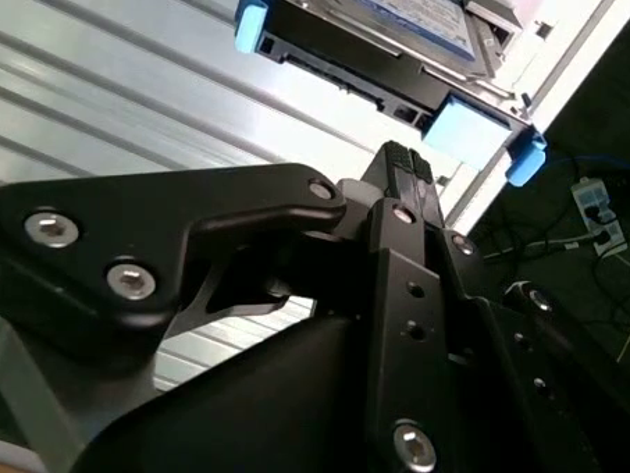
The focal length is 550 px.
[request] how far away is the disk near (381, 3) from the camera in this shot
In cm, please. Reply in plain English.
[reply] About 21.7 cm.
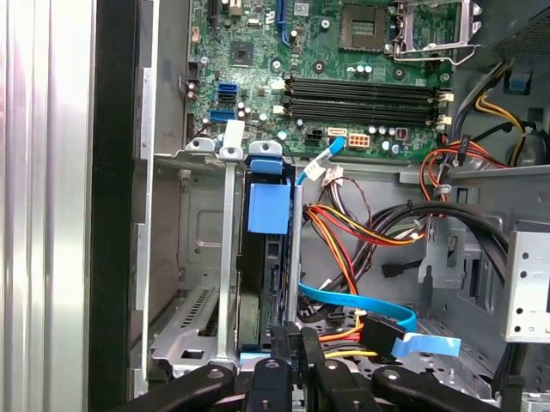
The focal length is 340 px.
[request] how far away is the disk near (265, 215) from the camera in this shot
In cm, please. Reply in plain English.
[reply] About 18.0 cm.
